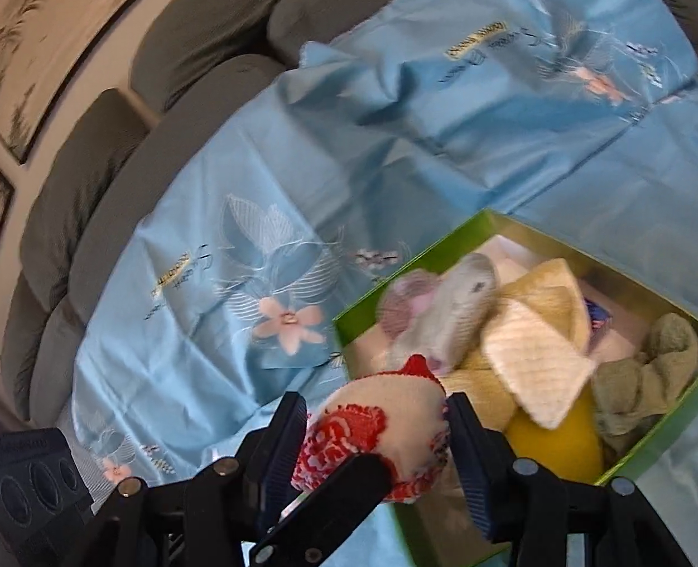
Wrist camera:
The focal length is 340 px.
Question: At what distance from the camera does the grey plush at (461, 300) appear?
a) 21.1 cm
b) 33.4 cm
Answer: a

Question: Is the surface at (290, 130) located more distant from the camera compared to the green sock at (650, 373)?
a) Yes
b) No
Answer: a

Question: How far into the scene is the surface at (558, 92), counting from the camera?
a) 52.8 cm
b) 32.8 cm
Answer: b

